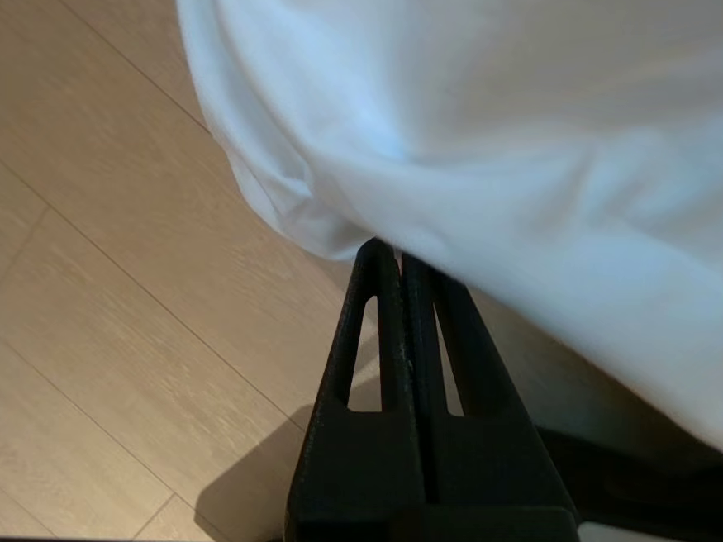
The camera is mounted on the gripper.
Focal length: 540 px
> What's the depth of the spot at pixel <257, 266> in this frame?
652 millimetres
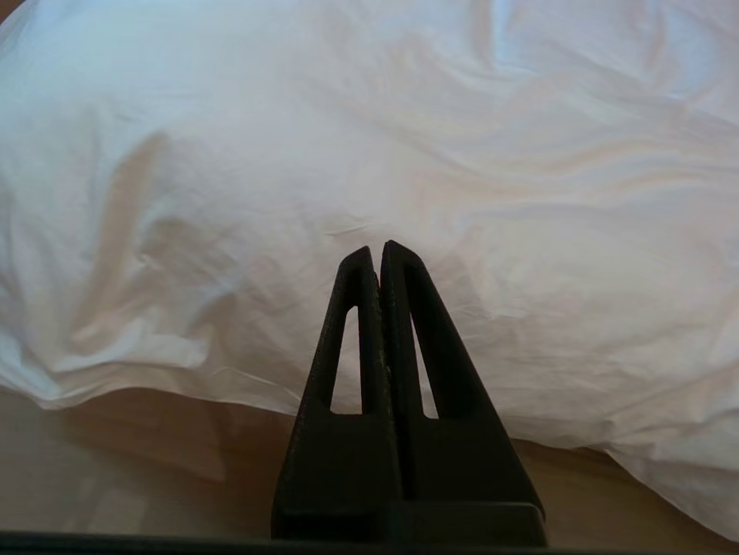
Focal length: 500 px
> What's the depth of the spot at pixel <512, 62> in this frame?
572 millimetres
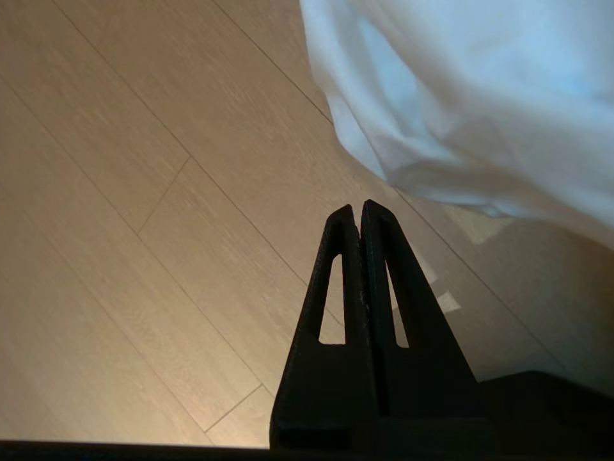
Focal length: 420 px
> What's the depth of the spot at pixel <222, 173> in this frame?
716 millimetres
